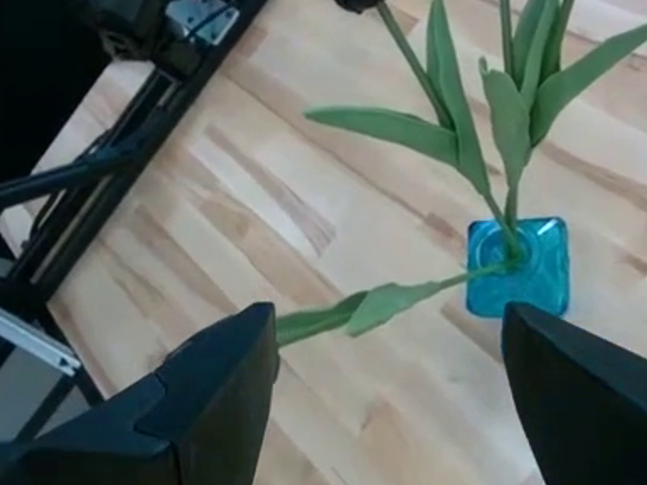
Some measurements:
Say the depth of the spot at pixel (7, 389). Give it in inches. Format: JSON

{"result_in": 83.3}

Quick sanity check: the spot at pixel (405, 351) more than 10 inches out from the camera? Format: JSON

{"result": true}

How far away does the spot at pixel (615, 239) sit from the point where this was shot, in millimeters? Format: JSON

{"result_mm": 421}

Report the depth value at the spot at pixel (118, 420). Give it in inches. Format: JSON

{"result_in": 2.4}

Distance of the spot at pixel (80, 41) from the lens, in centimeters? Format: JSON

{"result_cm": 158.6}

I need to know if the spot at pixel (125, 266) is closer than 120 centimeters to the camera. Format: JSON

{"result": true}

